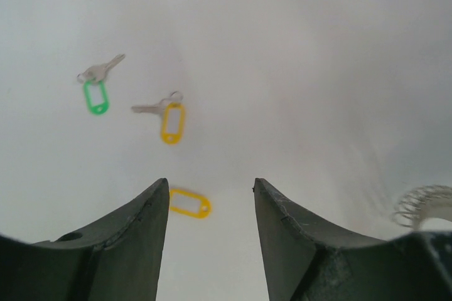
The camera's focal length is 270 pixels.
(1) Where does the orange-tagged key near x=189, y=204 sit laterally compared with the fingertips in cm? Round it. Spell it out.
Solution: two centimetres left
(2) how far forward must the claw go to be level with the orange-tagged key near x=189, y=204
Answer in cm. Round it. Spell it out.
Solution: five centimetres
